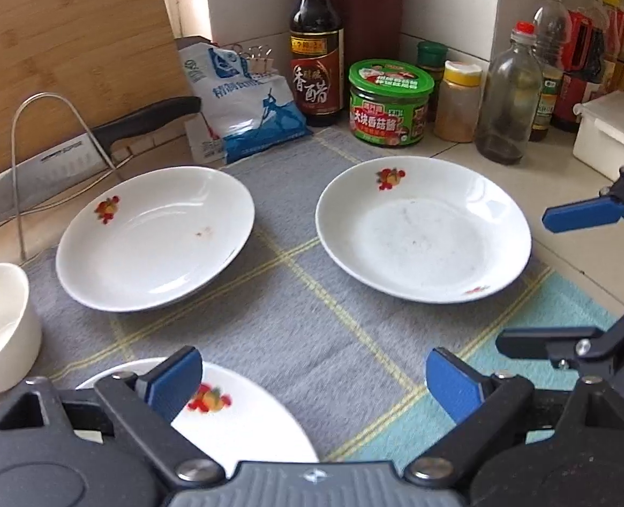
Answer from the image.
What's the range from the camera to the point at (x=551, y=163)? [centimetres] 44.9 cm from the camera.
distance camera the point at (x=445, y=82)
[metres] That's 0.445 m.
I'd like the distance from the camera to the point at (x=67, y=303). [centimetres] It's 29.9 cm away.
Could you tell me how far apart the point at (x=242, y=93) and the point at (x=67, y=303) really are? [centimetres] Estimated: 29.6 cm.
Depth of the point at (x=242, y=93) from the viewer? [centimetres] Close to 43.4 cm.
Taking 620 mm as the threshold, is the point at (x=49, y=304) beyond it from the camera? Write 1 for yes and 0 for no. 0
